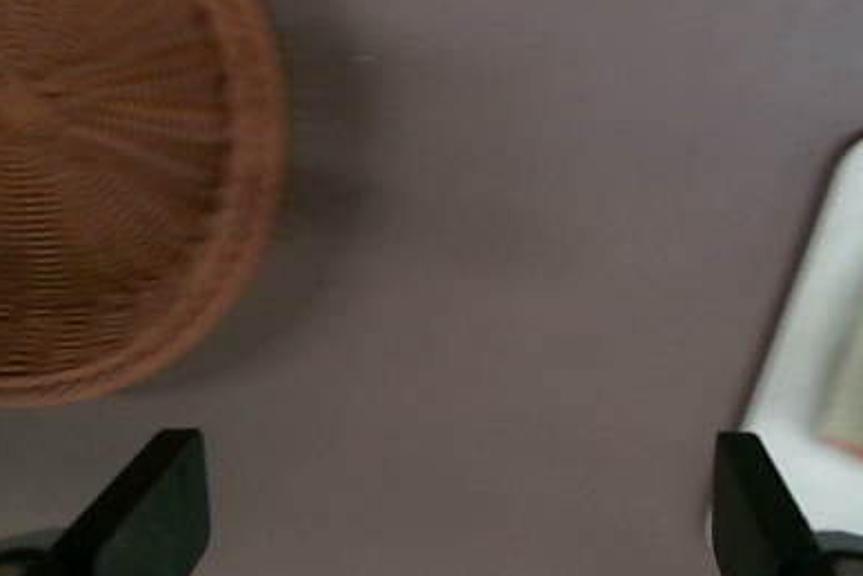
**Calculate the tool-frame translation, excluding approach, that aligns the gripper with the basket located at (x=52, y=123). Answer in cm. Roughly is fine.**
left by 24, up by 3

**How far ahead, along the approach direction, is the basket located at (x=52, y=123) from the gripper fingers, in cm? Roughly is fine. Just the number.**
29

